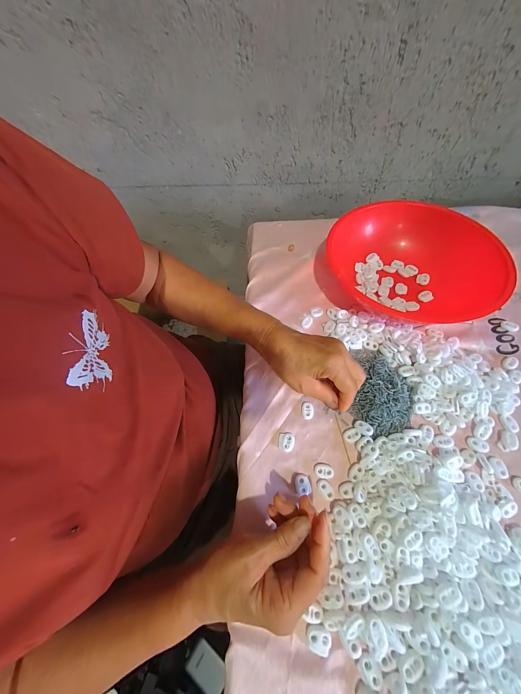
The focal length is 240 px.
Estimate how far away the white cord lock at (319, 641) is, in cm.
22.3
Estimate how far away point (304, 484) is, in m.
0.279
